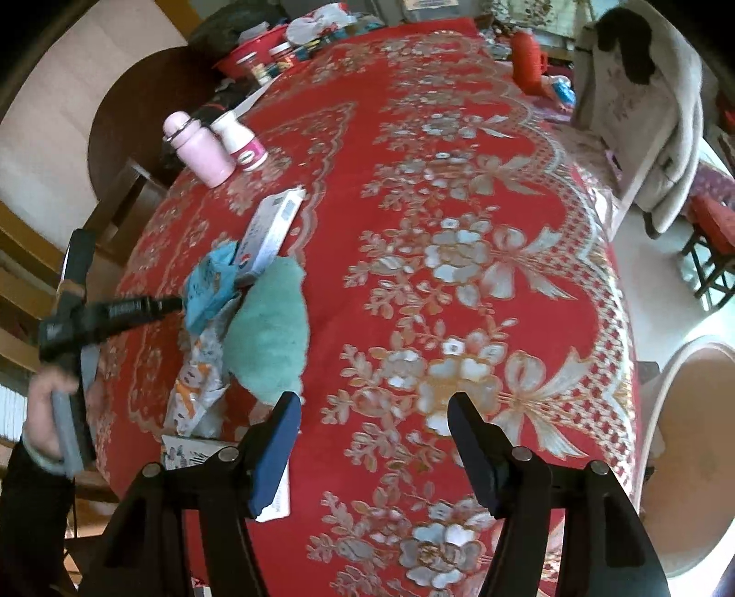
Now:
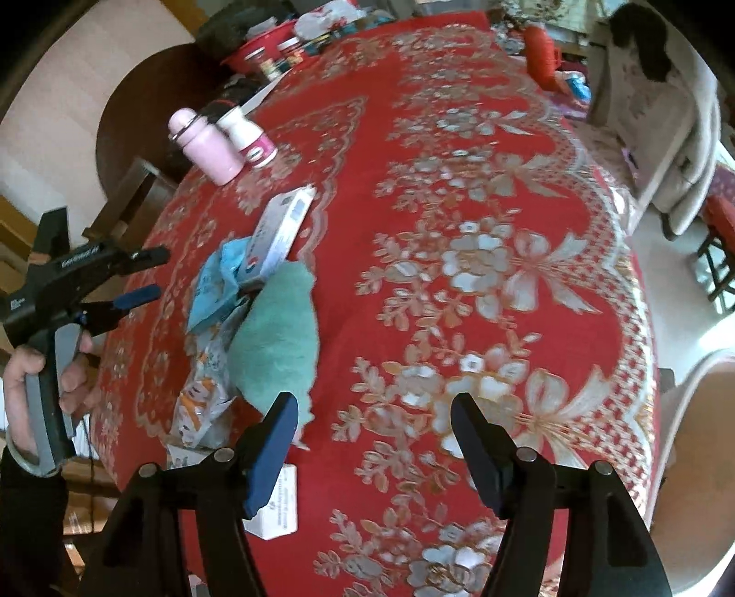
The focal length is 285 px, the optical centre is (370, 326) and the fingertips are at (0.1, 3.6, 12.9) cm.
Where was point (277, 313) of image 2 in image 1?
[269, 305]
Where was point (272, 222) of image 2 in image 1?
[263, 221]
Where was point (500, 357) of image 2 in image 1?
[479, 340]
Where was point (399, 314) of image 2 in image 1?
[385, 304]
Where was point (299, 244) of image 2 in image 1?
[290, 242]
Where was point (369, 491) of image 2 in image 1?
[358, 472]
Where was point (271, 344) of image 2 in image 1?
[264, 333]
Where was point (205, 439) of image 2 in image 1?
[199, 428]
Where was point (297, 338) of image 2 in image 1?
[288, 327]
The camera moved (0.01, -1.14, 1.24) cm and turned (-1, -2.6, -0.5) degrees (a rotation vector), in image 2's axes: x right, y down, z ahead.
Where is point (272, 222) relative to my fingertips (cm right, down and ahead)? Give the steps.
In image 1: (263, 221)
Lens distortion: too large to triangulate
Estimated depth ≈ 25.7 cm
Right of the camera ≈ -9.7 cm
Down from the camera ≈ -10.3 cm
Offset = (right, down, depth) - fingertips = (-9.7, -10.3, 25.7) - (0.1, 3.6, 12.9) = (-9.8, -13.9, 12.8) cm
Between the fingers? no
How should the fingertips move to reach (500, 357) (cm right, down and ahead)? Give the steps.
In image 1: (479, 340)
Lens distortion: small
With the camera's turn undone = (479, 340) rotated by (1, 2.6, 0.5) degrees = (494, 336)
Shift in y = 336 - 357 = -21 px
Pixels from centre = 336 - 326 = 10 px
Depth = (focal length · move down - pixels from centre · move ahead) / shift = (285 · (-1.14) - 10 · 1.24) / (-21) = (-324.9 - 12.4) / (-21) = -337.3 / (-21) = 16.1 cm
Right of the camera ≈ 7.9 cm
Down from the camera ≈ 1.9 cm
Offset = (right, down, depth) - fingertips = (7.9, 1.9, 16.1) - (0.1, 3.6, 12.9) = (7.8, -1.7, 3.2) cm
Between the fingers? no
